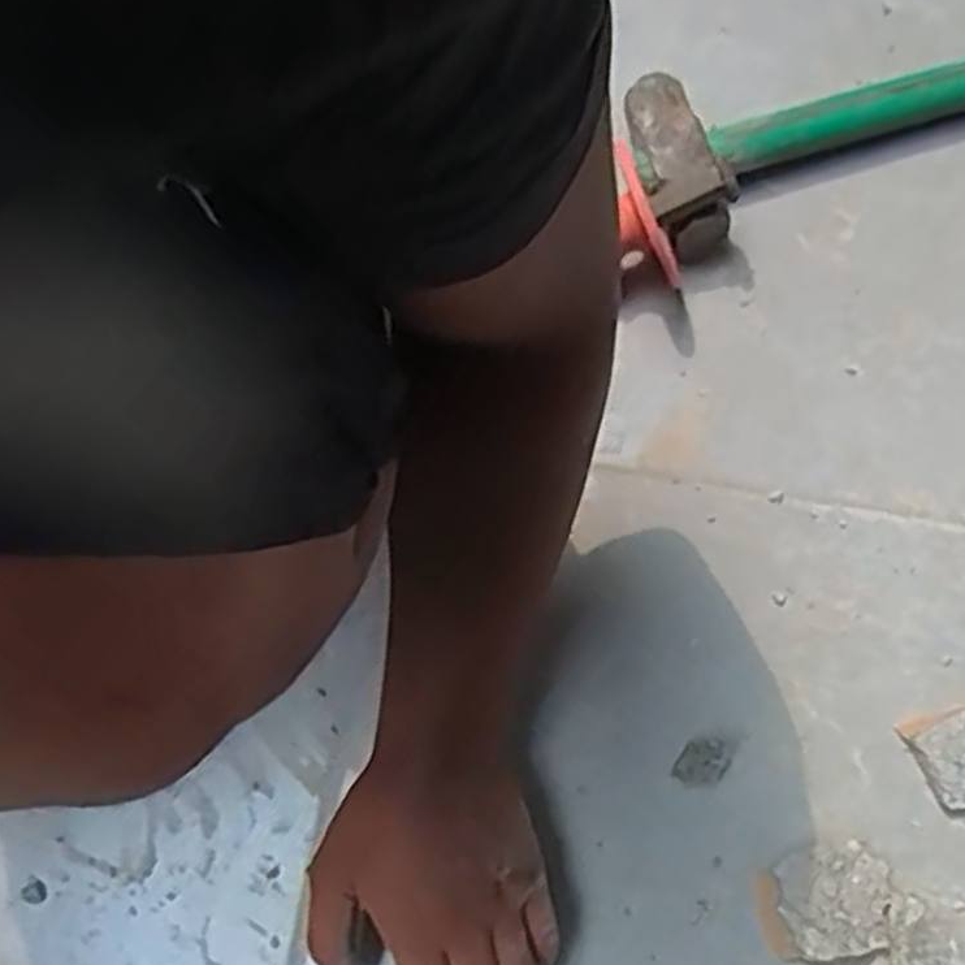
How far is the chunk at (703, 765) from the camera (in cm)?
51.3
